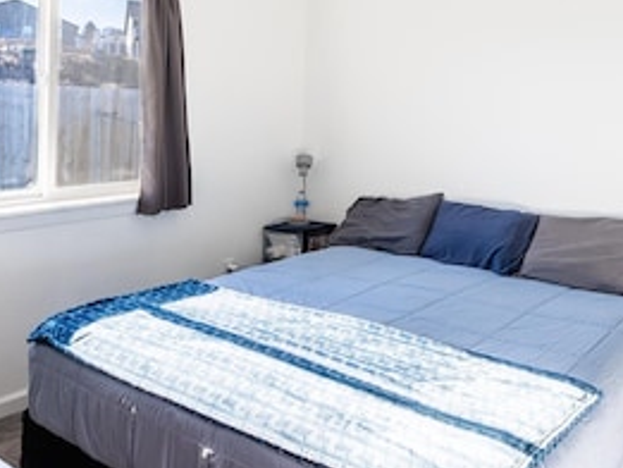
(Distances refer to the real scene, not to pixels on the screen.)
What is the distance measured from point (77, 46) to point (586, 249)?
2740 mm

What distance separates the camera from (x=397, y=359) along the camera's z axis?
2.14 metres

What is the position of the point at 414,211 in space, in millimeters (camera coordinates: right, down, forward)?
(617, -139, 3682)

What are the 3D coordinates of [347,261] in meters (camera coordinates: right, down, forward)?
(0.22, 0.13, 3.47)

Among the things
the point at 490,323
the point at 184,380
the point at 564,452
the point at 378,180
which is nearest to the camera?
the point at 564,452

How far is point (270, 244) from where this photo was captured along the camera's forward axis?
4.19 metres

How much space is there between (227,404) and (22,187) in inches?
78.9

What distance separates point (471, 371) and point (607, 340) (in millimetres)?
621

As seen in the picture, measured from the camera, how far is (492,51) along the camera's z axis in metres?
3.46

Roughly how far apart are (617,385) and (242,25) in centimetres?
300

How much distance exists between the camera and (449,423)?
67.3 inches

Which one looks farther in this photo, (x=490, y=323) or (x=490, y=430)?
(x=490, y=323)

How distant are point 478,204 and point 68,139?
2.23m

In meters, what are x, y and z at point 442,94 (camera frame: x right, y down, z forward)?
(0.81, -0.85, 3.73)

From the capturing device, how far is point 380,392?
189cm

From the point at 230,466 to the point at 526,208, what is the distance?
230cm

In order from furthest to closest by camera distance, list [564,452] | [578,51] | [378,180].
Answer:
[378,180] → [578,51] → [564,452]

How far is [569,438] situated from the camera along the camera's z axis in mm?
1674

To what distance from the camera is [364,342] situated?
2280mm

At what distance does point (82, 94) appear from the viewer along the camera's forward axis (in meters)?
3.45

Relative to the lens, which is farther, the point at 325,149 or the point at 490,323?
the point at 325,149

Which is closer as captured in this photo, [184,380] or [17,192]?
[184,380]

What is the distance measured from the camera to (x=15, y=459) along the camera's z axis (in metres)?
2.87
